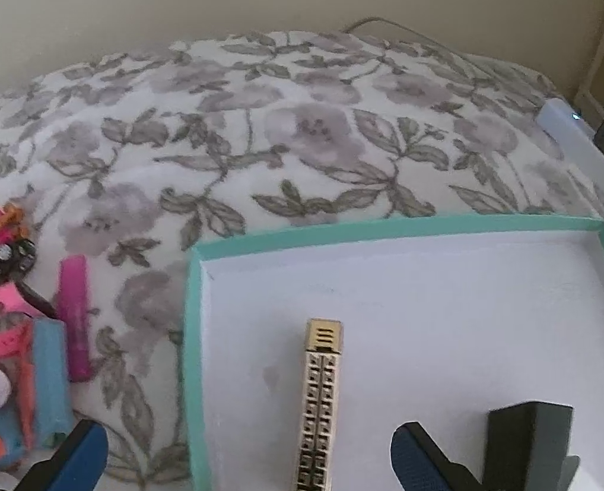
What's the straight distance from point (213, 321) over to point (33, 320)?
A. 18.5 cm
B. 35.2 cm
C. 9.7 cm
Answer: C
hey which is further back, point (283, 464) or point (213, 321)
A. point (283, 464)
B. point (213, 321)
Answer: B
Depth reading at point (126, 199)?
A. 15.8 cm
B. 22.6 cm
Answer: B
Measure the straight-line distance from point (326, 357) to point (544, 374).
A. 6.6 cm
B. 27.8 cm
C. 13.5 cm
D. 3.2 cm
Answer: C
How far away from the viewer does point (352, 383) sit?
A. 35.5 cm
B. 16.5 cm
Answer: B
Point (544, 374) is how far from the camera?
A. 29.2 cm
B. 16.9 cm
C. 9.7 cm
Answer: B
